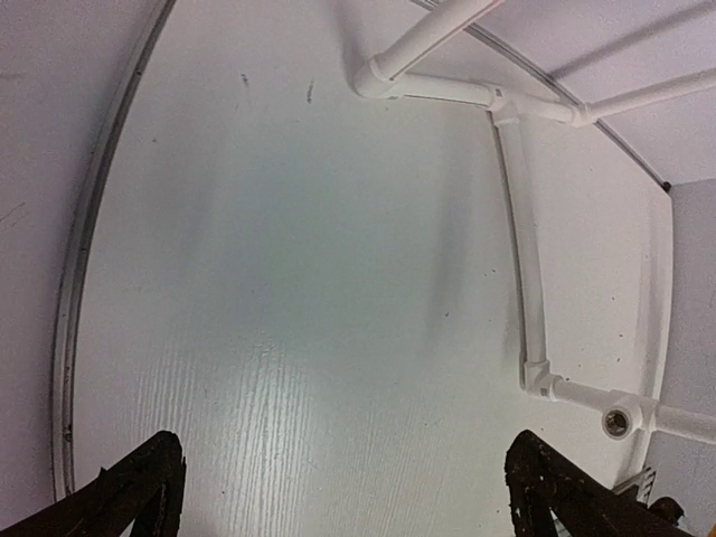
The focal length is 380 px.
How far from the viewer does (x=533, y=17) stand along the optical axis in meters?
0.418

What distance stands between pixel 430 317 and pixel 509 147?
0.241m

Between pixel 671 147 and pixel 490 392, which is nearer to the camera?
pixel 490 392

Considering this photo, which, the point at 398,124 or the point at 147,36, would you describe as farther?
the point at 398,124

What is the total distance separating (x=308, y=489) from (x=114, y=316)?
23.5 cm

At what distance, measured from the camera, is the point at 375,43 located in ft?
1.231

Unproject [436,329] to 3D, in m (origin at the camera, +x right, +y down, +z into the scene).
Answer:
(0.092, 0.070, 0.385)

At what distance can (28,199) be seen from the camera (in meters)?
0.227

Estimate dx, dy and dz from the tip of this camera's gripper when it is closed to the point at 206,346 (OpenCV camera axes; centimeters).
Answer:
(-11.6, 1.7, 19.8)

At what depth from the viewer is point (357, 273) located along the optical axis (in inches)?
13.79

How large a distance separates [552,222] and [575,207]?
0.075 m

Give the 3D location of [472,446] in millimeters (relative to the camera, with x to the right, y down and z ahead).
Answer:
(148, 221, 401)

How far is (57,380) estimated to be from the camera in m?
0.244

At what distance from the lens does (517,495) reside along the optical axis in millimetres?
84

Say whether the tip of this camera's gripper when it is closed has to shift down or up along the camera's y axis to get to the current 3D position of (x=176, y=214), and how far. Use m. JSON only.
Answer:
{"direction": "up", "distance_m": 0.090}

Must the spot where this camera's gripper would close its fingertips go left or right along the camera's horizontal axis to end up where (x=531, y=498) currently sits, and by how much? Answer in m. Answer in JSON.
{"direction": "right", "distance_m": 0.048}

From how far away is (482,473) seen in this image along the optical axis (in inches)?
16.09

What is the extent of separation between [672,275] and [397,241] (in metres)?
0.836

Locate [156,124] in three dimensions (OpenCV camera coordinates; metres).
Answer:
(-0.163, -0.116, 0.281)

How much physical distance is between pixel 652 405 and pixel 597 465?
0.386 meters

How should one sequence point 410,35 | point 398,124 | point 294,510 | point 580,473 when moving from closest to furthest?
point 580,473, point 410,35, point 294,510, point 398,124

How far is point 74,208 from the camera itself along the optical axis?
0.825ft

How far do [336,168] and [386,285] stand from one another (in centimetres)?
12.1

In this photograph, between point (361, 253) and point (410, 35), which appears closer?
point (410, 35)

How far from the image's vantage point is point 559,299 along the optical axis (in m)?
0.477

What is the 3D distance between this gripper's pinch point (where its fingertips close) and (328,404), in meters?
0.252

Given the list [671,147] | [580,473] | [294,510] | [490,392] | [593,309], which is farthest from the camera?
[671,147]
